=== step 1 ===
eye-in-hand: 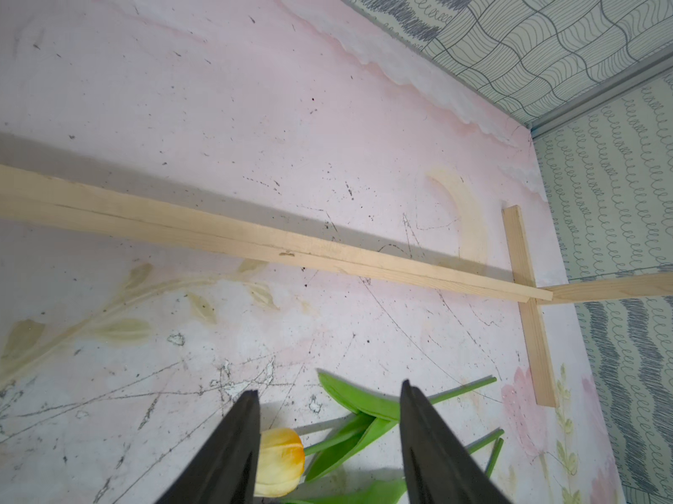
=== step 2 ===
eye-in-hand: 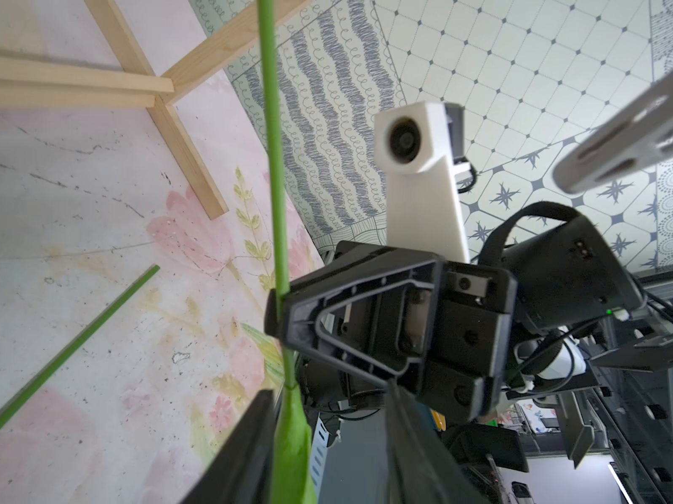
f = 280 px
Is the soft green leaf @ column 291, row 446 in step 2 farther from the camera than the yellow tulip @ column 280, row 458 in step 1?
No

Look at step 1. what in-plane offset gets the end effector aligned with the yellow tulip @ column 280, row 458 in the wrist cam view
1.2 inches left; 3.8 inches down

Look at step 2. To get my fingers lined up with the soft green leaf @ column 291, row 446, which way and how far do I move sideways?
0.6 inches left

